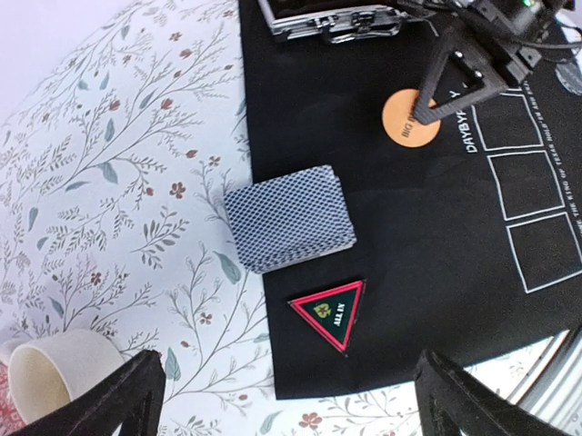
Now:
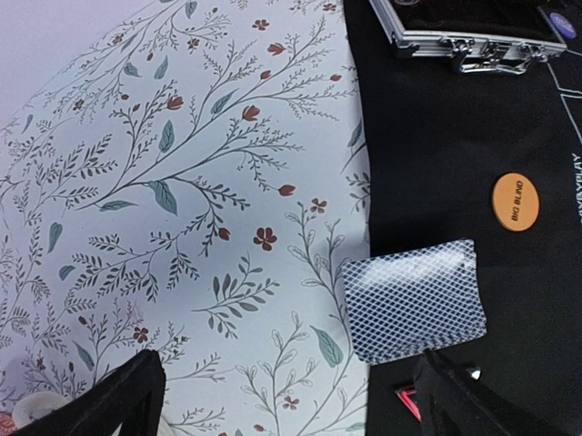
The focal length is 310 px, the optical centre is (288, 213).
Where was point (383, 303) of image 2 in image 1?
[257, 220]
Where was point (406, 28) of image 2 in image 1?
[276, 18]
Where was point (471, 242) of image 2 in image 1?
[329, 167]
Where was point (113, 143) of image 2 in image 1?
[72, 141]
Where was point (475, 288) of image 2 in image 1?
[340, 204]
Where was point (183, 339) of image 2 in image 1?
[125, 275]
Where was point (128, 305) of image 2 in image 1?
[86, 257]
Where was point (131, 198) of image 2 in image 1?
[86, 178]
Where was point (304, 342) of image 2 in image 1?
[210, 265]
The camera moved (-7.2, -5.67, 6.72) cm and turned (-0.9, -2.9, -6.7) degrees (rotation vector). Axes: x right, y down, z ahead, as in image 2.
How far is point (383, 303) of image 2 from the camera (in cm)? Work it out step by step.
Match in image 1: (257, 220)
Lens distortion: small
Corrected for the turn = (257, 220) rotated by (0.9, 2.9, 6.7) degrees = (272, 212)
Parallax in x = 272 - 383 = -111 px
Pixels from centre = 272 - 288 = -16 px
Depth = (focal length * move right - pixels from centre * move ahead) / parallax = (310 * (-7.2) - (-16) * 6.72) / (-111) = (-2232 - (-107.52)) / (-111) = -2124.48 / (-111) = 19.1 cm
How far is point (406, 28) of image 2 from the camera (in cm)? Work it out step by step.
Match in image 1: (276, 18)
Lens distortion: too large to triangulate
Depth: about 21.1 cm
